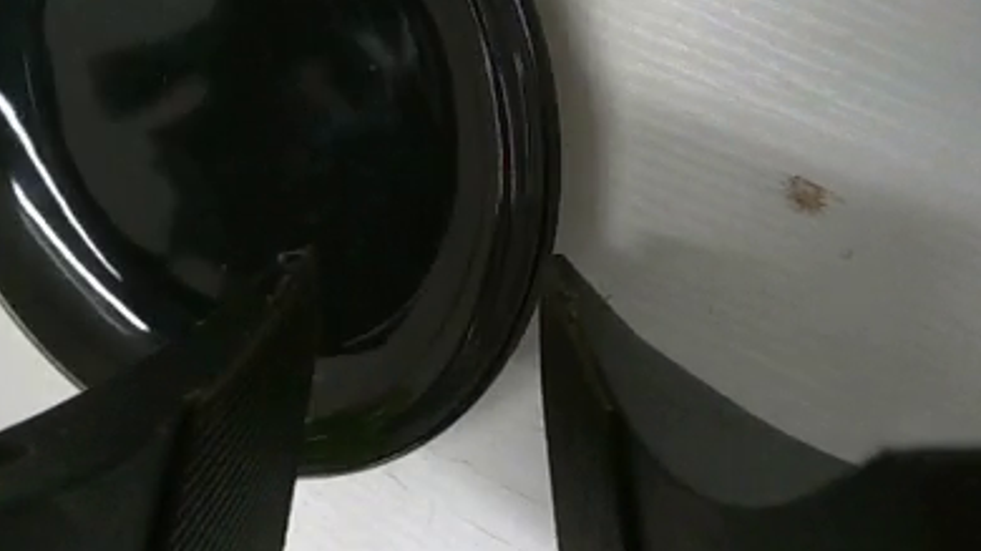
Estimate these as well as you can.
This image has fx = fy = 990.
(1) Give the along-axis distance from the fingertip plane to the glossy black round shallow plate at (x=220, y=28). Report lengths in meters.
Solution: 0.056 meters
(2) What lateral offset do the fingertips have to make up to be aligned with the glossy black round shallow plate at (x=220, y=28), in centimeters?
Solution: left: 4.1 centimeters
